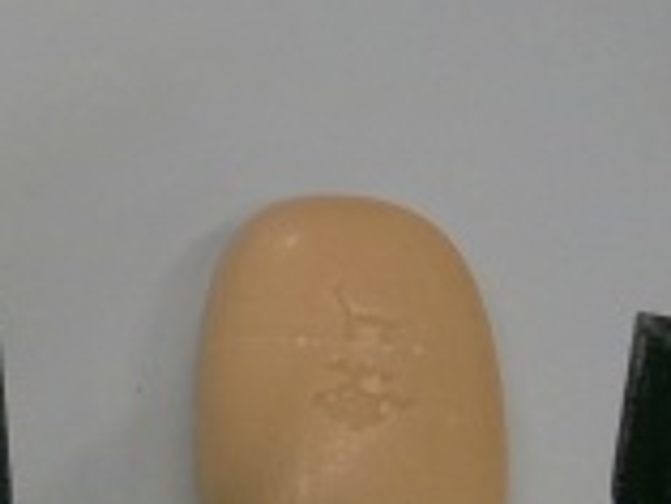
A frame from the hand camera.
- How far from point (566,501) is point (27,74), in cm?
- I'd say 16.1 cm.
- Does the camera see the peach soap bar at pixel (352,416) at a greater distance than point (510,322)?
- No.
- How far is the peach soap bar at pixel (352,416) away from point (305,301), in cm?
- approx 2.5 cm
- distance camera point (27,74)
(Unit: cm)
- 23.0 cm from the camera.
